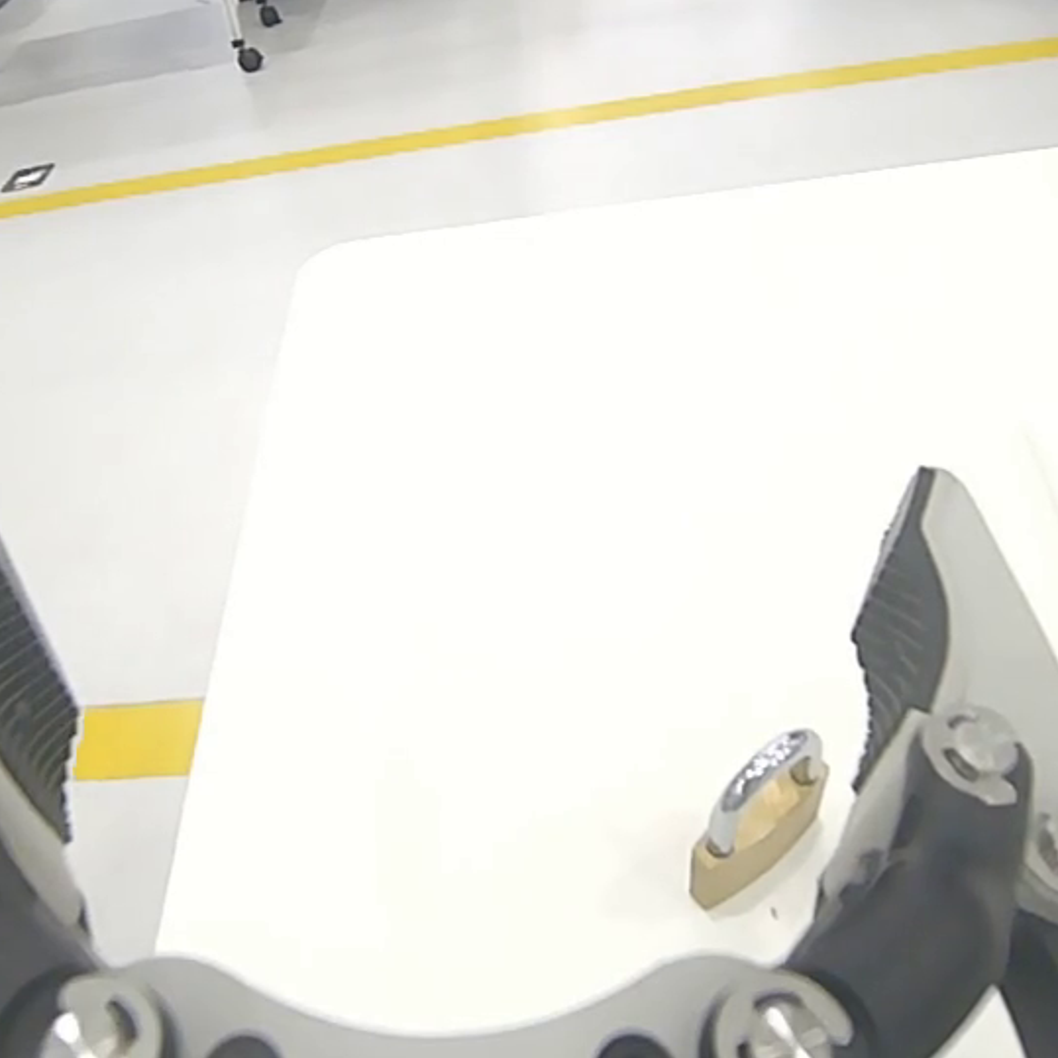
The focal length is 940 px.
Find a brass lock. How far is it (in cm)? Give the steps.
Pixel: (758, 819)
Opposite edges: (691, 889), (821, 750)
Apparent size = sqrt((821 - 691)**2 + (889 - 750)**2) = 190 px
Physical size ~ 5.3 cm
Distance from the camera = focal length * physical size / apparent size = 940 * 5.3 / 190 = 26.2 cm
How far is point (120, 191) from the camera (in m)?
2.248
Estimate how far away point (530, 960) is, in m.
0.262
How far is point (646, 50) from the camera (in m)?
2.247
